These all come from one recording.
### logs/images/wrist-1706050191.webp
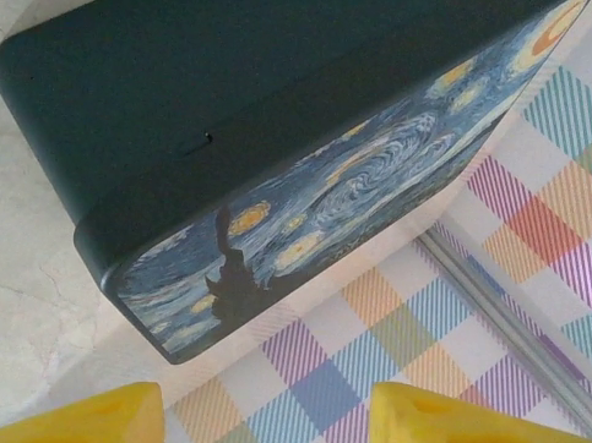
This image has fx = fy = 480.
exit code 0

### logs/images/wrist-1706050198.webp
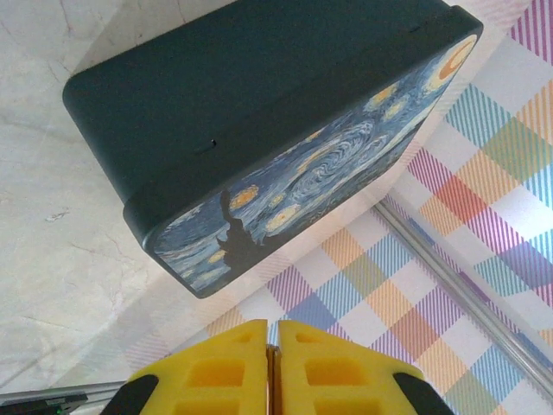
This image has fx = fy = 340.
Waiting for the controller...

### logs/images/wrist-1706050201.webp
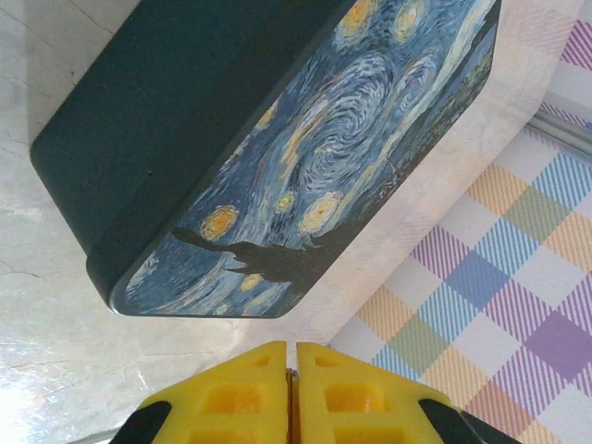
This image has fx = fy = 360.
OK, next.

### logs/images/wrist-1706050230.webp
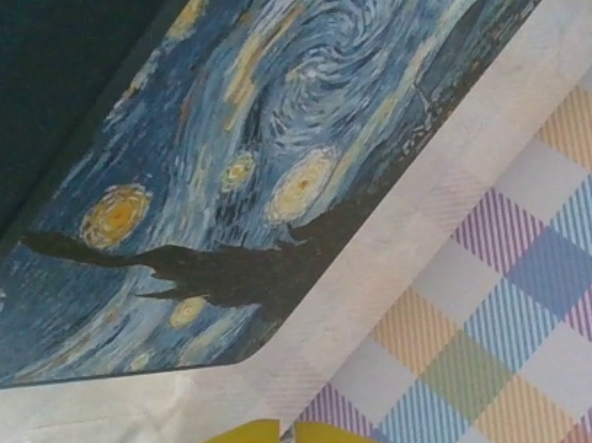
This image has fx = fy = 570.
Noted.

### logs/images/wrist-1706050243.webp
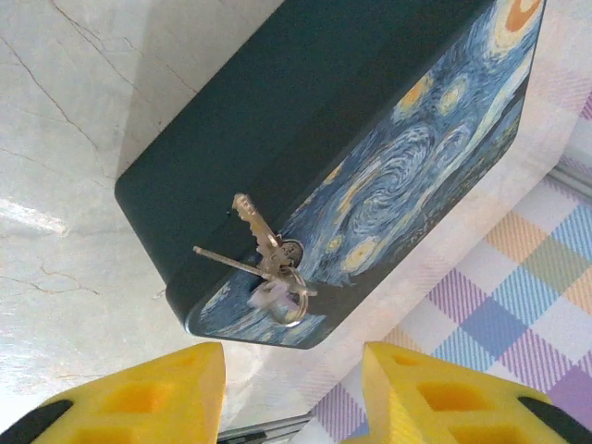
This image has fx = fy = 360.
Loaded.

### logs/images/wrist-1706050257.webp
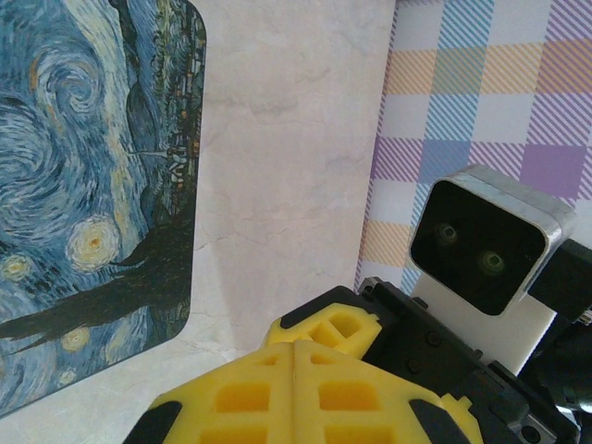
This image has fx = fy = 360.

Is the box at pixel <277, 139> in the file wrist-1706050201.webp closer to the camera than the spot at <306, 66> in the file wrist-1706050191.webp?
Yes.
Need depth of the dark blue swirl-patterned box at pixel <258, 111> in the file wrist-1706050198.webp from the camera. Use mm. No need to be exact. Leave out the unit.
124
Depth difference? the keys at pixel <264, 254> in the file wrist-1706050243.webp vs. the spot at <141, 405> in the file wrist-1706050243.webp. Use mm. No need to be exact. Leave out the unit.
47
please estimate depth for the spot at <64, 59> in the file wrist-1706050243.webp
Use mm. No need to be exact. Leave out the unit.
117
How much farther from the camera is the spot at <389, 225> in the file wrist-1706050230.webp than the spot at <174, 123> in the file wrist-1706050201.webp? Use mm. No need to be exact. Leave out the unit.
387
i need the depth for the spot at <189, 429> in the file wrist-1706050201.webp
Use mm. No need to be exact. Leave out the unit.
56
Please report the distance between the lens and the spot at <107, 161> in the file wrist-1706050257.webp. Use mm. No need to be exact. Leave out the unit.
149
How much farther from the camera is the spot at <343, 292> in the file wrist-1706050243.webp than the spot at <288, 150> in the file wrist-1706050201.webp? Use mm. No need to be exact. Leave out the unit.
79
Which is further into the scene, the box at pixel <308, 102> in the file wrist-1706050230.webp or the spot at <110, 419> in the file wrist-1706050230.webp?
spot at <110, 419> in the file wrist-1706050230.webp
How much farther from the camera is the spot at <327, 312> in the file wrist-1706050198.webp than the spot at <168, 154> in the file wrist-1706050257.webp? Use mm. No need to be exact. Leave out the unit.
638
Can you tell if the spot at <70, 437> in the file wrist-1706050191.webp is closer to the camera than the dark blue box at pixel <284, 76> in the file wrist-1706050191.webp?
Yes.
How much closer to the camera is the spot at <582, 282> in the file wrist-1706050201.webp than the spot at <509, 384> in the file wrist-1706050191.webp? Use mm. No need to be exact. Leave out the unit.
187
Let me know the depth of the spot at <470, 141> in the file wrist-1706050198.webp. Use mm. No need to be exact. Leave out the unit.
596
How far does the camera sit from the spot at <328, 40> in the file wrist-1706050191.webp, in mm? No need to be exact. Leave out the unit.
130
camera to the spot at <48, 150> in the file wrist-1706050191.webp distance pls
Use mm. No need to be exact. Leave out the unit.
115
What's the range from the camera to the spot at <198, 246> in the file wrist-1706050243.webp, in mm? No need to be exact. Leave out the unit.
122
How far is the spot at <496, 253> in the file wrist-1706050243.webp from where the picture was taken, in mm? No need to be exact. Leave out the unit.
759
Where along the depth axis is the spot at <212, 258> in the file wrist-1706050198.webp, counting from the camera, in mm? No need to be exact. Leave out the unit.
163
